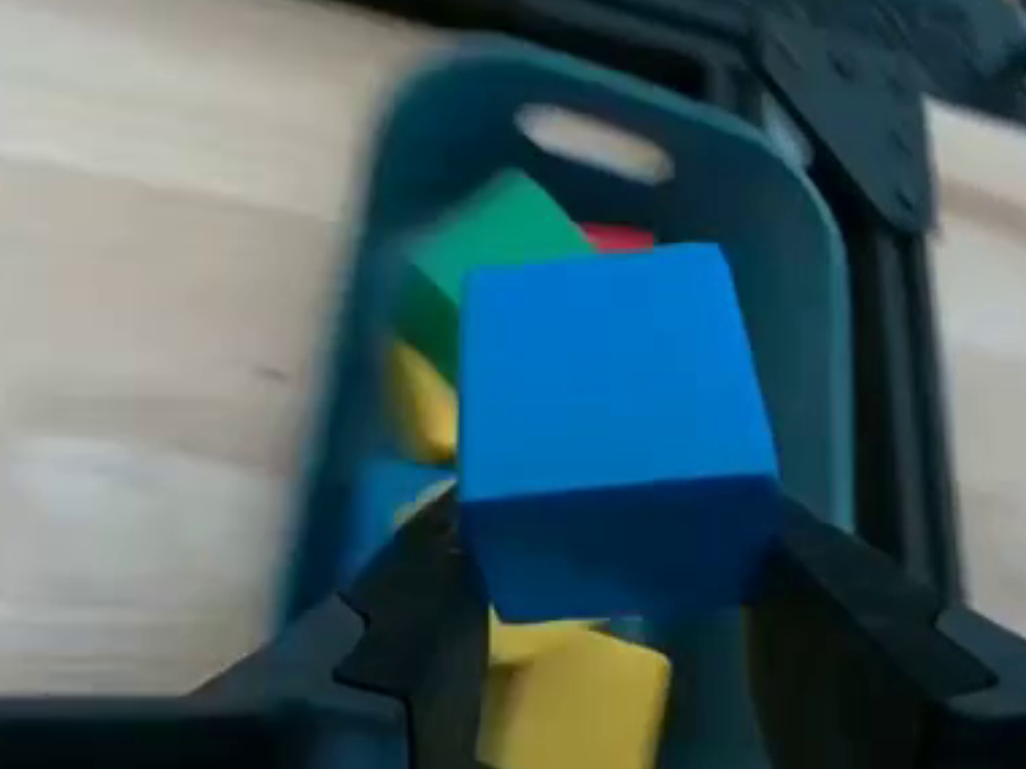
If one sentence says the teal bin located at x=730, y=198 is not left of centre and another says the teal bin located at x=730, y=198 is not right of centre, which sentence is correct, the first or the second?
the first
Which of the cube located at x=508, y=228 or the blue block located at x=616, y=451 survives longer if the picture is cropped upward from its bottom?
the cube
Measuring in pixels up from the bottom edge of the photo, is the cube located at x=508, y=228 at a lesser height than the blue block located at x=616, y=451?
no
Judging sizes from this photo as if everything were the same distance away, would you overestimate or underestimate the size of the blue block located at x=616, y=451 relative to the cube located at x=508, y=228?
overestimate
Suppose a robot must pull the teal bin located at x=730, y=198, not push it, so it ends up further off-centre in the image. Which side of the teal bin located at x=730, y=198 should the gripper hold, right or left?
right
